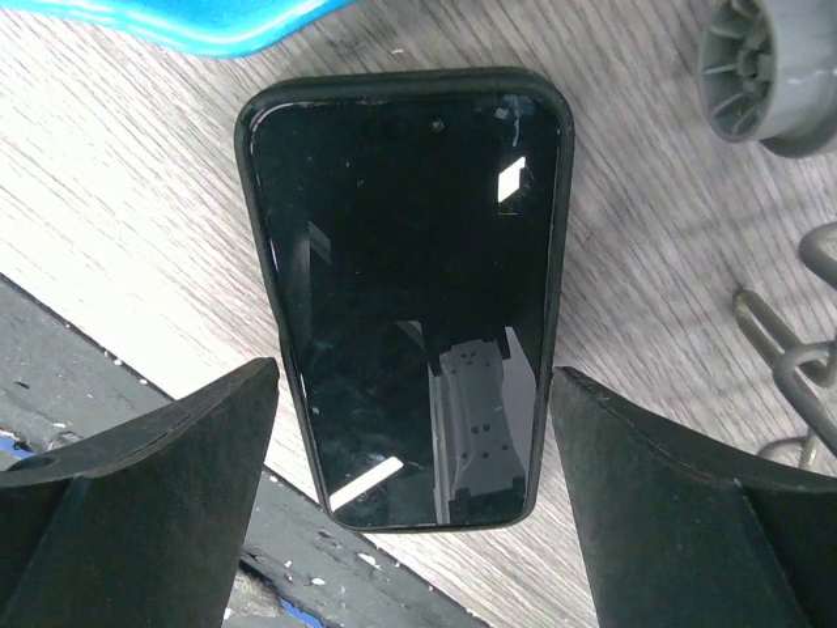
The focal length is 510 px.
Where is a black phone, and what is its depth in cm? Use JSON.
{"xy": [406, 262], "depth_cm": 13.1}
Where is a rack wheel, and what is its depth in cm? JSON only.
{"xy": [769, 66], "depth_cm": 8.3}
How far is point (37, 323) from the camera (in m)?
0.155
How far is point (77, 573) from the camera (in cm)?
6.5
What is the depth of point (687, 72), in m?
0.115
